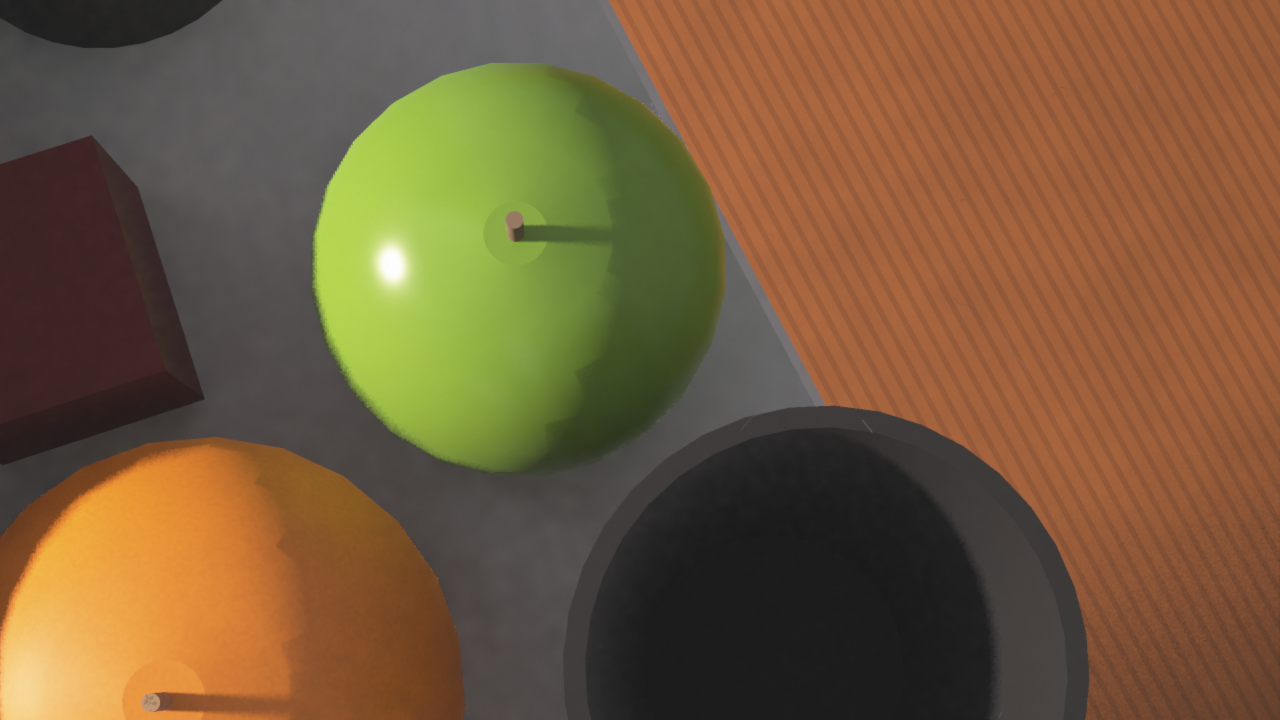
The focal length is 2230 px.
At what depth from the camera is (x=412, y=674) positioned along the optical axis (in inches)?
12.59

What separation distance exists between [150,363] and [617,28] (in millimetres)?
105

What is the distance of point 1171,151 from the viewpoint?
1.273 metres

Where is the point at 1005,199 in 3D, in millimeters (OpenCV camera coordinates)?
(207, -91, 1266)

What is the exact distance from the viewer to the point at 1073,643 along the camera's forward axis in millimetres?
302

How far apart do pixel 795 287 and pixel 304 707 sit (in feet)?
3.153

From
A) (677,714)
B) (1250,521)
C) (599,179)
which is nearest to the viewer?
(599,179)

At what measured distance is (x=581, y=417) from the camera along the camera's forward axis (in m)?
0.335

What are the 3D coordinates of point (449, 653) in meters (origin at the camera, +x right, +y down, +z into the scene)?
(-0.028, 0.044, 0.332)

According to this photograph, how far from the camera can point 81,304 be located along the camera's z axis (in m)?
0.344

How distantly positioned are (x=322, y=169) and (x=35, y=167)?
0.185ft

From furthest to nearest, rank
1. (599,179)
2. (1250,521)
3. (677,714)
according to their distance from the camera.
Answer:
(1250,521) → (677,714) → (599,179)

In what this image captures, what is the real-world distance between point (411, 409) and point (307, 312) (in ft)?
0.179

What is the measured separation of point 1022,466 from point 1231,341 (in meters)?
0.140

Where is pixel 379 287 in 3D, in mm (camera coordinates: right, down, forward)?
(-38, -11, 330)

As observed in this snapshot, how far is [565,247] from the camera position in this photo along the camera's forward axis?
32.6cm

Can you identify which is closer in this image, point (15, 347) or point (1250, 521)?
point (15, 347)

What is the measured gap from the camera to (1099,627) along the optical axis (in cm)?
123.5

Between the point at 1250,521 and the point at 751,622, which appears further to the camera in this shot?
the point at 1250,521

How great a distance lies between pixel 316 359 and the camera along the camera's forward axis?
1.256 ft

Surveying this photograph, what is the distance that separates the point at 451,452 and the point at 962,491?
0.081 meters

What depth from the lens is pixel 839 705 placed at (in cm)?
37.4
